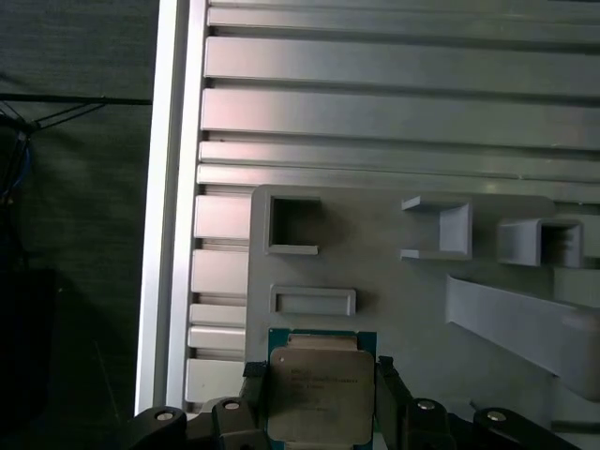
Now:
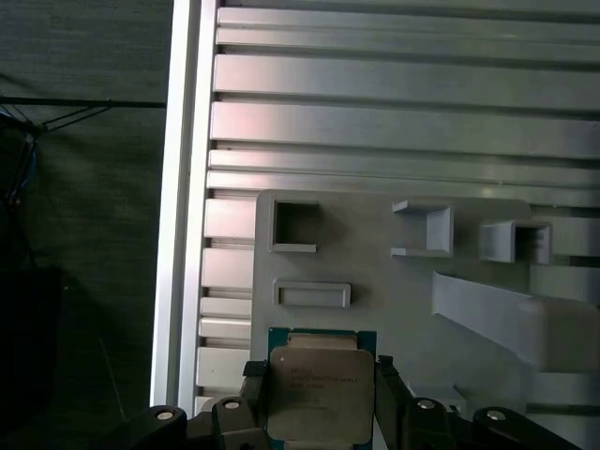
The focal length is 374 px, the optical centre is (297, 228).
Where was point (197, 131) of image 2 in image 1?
[186, 122]
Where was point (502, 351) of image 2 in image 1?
[524, 363]
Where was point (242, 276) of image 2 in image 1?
[236, 280]
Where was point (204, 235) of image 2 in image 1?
[194, 236]
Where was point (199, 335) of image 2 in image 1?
[188, 345]
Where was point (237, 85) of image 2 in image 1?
[230, 71]
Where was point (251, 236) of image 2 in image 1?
[246, 236]
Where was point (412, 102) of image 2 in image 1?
[423, 89]
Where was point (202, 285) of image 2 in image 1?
[191, 290]
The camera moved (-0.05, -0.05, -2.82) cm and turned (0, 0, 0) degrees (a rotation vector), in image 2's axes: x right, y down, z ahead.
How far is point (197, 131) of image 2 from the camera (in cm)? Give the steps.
Match in image 1: (186, 122)
Lens distortion: small
With the camera's turn undone = (186, 122) rotated by (0, 0, 0) degrees = (186, 122)
Parallax in x = 186 - 197 = -11 px
Pixels from centre = 186 - 297 = -111 px
Depth = (focal length * move right - pixels from centre * move ahead) / parallax = (374 * (-0.05) - (-111) * (-2.82)) / (-11) = (-18.7 - 313.02) / (-11) = -331.72 / (-11) = 30.2 cm
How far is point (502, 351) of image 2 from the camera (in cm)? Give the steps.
Match in image 1: (524, 363)
Lens distortion: small
With the camera's turn undone = (524, 363) rotated by (0, 0, 0) degrees = (524, 363)
Parallax in x = 524 - 502 = 22 px
Pixels from centre = 524 - 297 = 227 px
Depth = (focal length * move right - pixels from centre * move ahead) / parallax = (374 * (-0.05) - 227 * (-2.82)) / 22 = (-18.7 - (-640.14)) / 22 = 621.44 / 22 = 28.2 cm
